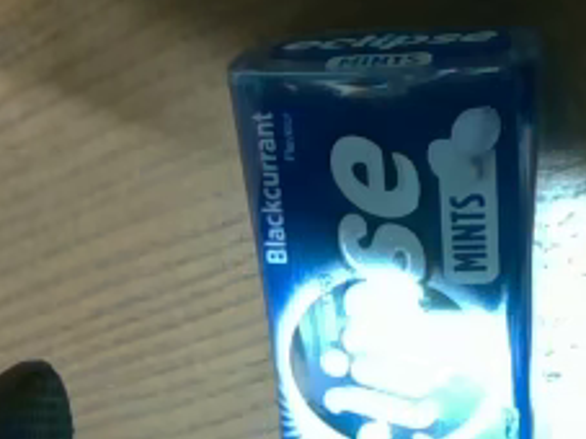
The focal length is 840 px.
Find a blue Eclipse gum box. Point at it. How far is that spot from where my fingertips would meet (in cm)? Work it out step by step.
Where the fingertips would meet: at (378, 422), depth ≈ 9.5 cm
Blue Eclipse gum box: at (383, 114), depth ≈ 10.0 cm
Forward = object depth − fingertip depth = 10.0 − 9.5 = 0.5 cm
Right of the fingertips ≈ 0.1 cm
Down from the fingertips ≈ -3.5 cm
Straight-line distance = √(forward² + right² + down²) = √(0.5² + 0.1² + (-3.5)²) = 3.5 cm
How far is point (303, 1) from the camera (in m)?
0.124
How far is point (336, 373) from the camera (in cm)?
11.1
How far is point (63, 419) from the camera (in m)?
0.095
